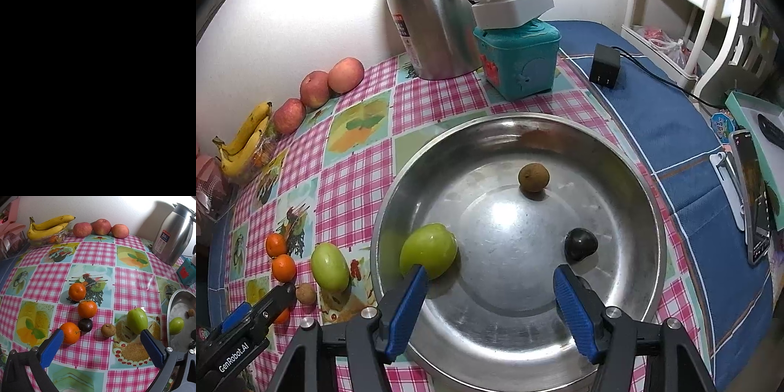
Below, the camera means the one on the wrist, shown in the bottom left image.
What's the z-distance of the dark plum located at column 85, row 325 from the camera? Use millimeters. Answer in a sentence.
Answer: From the lens, the dark plum located at column 85, row 325 is about 152 mm away.
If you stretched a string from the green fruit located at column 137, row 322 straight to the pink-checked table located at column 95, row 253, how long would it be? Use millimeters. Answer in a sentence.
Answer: Measured in 3D, the distance from the green fruit located at column 137, row 322 to the pink-checked table located at column 95, row 253 is 227 mm.
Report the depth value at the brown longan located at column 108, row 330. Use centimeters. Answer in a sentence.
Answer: The depth of the brown longan located at column 108, row 330 is 14.6 cm.
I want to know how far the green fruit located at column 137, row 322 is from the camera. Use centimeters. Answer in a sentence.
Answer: The green fruit located at column 137, row 322 has a depth from the camera of 14.2 cm.
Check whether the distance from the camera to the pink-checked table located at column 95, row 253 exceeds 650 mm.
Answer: No.
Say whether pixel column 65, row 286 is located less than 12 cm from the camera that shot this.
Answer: No.
